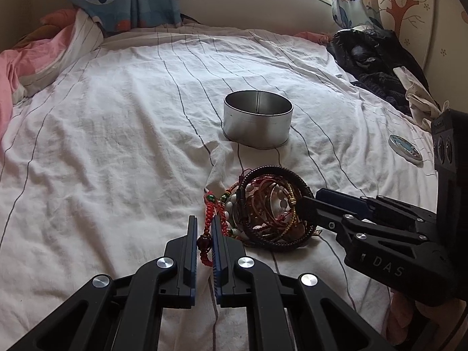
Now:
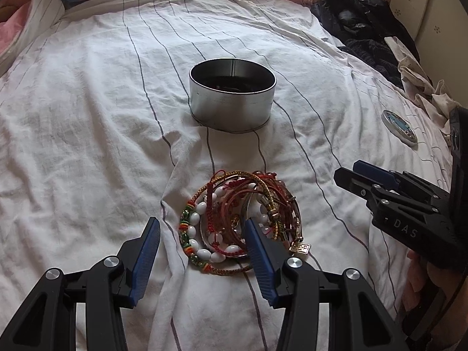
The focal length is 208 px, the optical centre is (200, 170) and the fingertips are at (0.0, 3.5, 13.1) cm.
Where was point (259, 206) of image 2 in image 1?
[279, 203]
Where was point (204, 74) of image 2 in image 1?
[235, 103]
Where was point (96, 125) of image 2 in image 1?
[147, 133]
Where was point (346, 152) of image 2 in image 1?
[353, 168]
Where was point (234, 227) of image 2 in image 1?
[261, 214]
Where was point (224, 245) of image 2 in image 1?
[252, 225]
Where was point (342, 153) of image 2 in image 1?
[350, 168]
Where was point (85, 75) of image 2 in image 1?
[134, 96]
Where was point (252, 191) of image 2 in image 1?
[275, 189]
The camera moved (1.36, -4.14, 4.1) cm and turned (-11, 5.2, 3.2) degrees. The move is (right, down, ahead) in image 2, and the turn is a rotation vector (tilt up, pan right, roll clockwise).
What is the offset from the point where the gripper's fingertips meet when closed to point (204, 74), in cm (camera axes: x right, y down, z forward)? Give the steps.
In image 1: (235, 103)
Lens distortion: too large to triangulate
Depth by eye: about 23.7 cm
Right of the camera: about 0.5 cm
Down from the camera: about -11.7 cm
From the fingertips = (right, down, depth) - fingertips = (0.5, -11.7, 23.7) - (0.0, 3.5, 13.1) = (0.5, -15.2, 10.6) cm
Would the fingertips close on that exact spot? no
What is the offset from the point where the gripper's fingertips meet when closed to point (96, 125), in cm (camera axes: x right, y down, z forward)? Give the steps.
In image 1: (147, 133)
Lens distortion: too large to triangulate
Depth by eye: about 18.4 cm
Right of the camera: about -10.3 cm
Down from the camera: about -4.4 cm
From the fingertips = (right, down, depth) - fingertips = (-10.3, -4.4, 18.4) - (0.0, 3.5, 13.1) = (-10.3, -7.9, 5.3) cm
Would the fingertips close on that exact spot? no
